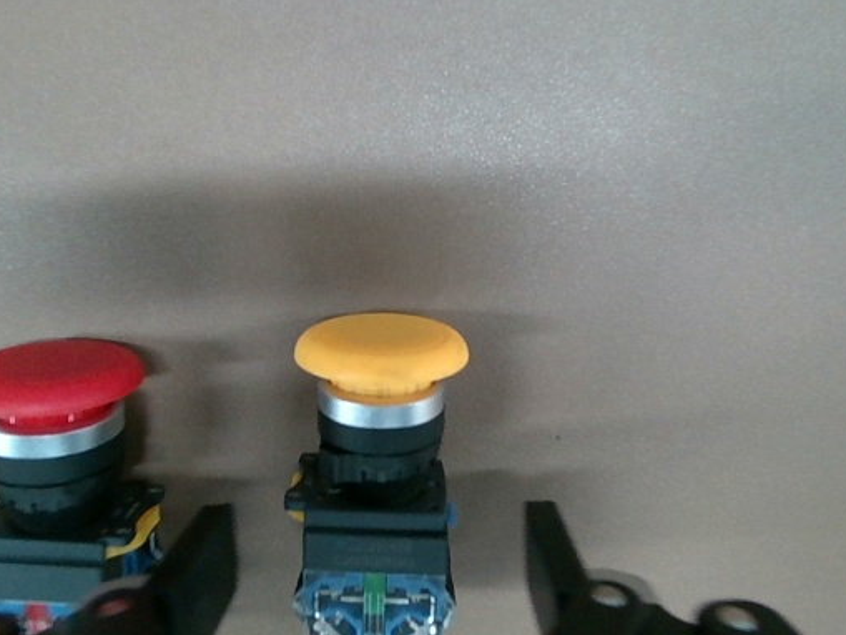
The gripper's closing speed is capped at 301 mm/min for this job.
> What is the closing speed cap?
The closing speed is capped at 301 mm/min.
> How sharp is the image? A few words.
Slightly soft and grainy
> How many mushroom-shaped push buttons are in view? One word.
Two
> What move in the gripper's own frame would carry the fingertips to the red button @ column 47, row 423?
To get to the red button @ column 47, row 423: 0.074 meters left, 0.032 meters up and 0.016 meters back.
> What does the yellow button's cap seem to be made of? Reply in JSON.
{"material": "plastic"}
